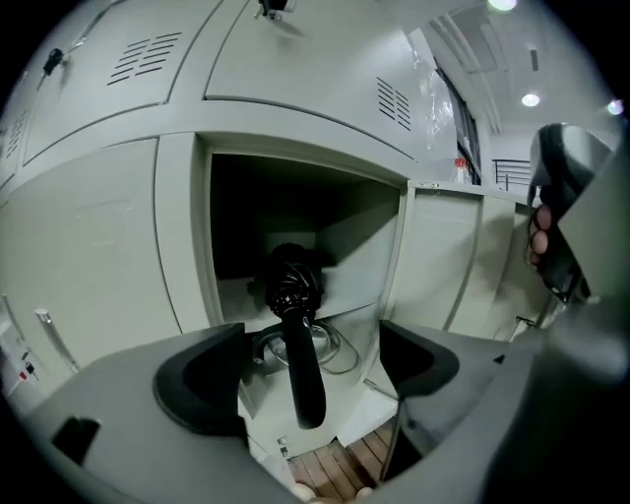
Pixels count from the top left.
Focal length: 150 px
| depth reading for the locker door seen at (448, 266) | 16 centimeters |
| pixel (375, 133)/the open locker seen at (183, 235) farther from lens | Pixel (375, 133) |
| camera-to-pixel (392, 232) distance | 26 centimeters |
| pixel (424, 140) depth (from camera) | 17 centimeters |
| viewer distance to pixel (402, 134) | 15 centimeters |
